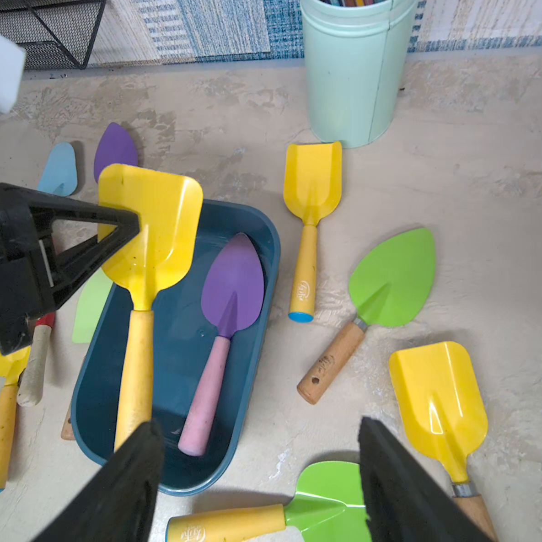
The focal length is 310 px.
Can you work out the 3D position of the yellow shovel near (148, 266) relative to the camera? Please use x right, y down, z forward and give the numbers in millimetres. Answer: (-82, 1, 235)
